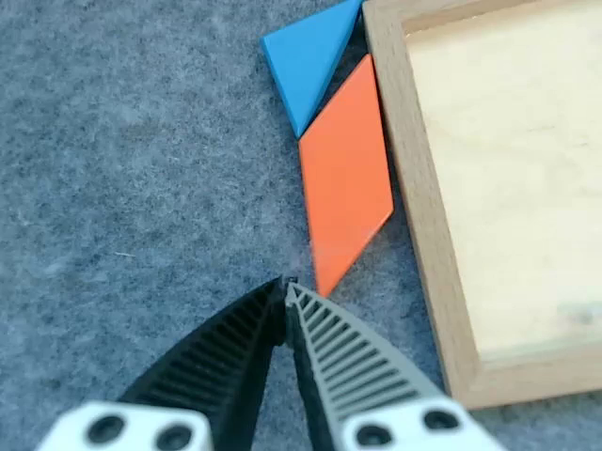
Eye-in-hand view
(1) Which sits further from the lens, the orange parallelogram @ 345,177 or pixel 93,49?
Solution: pixel 93,49
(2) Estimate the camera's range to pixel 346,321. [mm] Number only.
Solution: 98
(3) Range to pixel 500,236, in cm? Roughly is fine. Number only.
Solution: 12
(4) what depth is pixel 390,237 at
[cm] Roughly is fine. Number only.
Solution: 13
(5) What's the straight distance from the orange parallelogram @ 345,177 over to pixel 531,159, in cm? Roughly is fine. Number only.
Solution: 5
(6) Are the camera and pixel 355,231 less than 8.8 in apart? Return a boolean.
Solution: True
